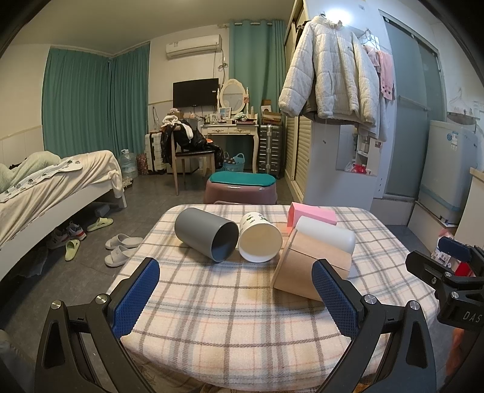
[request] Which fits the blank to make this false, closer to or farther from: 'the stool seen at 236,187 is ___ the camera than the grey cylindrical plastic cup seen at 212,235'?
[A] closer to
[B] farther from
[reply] A
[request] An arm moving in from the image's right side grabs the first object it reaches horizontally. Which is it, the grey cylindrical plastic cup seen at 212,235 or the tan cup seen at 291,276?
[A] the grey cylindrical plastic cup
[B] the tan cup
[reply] B
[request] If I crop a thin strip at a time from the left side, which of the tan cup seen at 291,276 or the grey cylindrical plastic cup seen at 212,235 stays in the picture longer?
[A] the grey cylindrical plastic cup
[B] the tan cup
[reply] B
